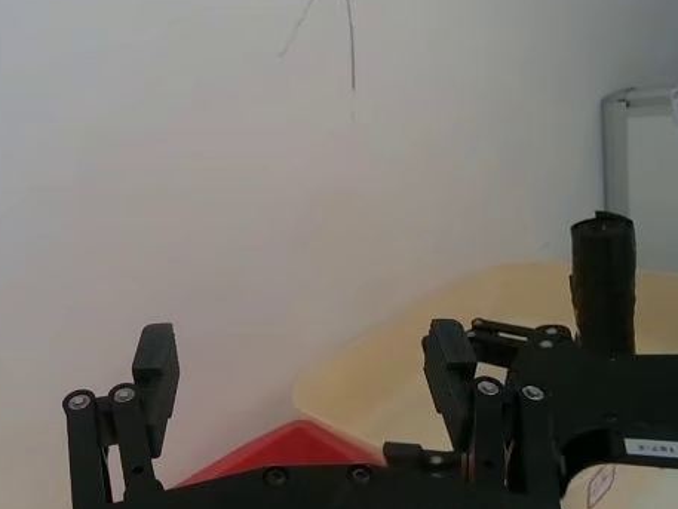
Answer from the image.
### Depth reading at the spot at (241, 2)? In m, please. Number only.
0.418

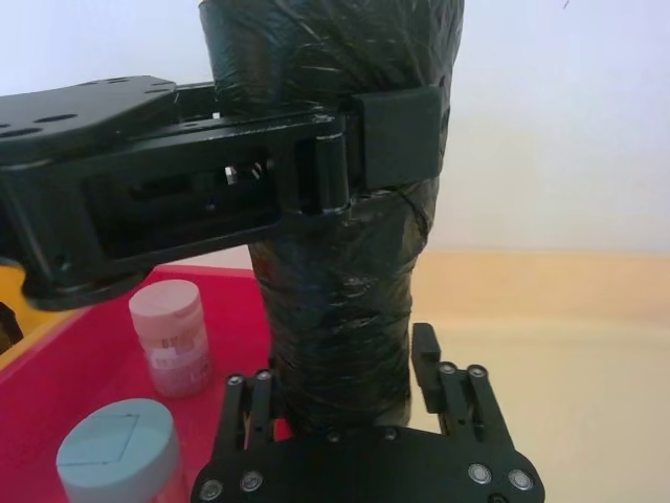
### Depth reading at the spot at (589, 282)? In m, please. Number only.
0.380

